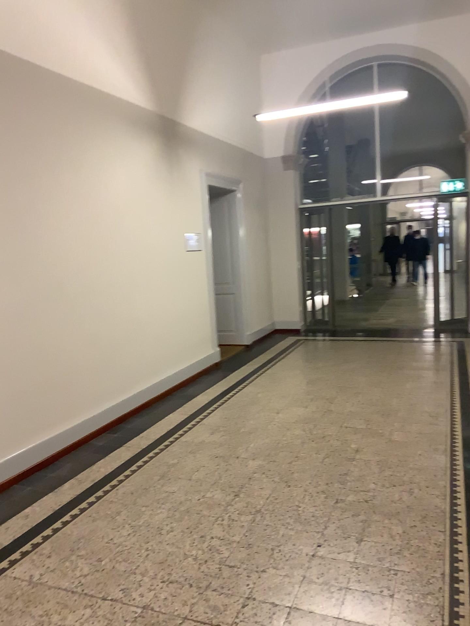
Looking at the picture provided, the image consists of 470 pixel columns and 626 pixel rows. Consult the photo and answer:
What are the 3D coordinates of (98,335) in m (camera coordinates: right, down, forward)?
(-1.18, 0.25, 4.51)

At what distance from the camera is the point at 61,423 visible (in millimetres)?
4055

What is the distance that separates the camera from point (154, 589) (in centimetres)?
237

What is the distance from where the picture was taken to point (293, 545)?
8.65 feet

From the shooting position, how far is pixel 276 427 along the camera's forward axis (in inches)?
170

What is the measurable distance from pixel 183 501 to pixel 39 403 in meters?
1.41

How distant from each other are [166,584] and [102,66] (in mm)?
4183

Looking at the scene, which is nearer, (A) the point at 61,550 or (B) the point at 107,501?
(A) the point at 61,550

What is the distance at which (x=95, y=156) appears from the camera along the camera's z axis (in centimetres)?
452

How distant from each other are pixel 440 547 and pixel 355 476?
84 centimetres

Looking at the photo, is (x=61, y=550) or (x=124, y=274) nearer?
(x=61, y=550)

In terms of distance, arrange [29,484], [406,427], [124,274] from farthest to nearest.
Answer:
1. [124,274]
2. [406,427]
3. [29,484]

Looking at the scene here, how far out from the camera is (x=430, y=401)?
15.3 ft

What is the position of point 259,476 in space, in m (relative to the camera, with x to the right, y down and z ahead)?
(0.17, 1.13, 3.44)

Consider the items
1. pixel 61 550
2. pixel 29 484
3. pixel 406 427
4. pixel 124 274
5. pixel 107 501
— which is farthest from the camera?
pixel 124 274

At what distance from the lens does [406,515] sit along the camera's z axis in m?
2.85

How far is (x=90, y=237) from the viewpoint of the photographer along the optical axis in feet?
14.6

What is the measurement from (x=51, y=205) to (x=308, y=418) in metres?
2.74

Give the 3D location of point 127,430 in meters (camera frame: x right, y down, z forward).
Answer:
(-0.92, 1.07, 4.47)

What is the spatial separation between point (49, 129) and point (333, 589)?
142 inches

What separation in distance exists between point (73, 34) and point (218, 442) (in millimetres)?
3517

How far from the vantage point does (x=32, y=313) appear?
3.79m
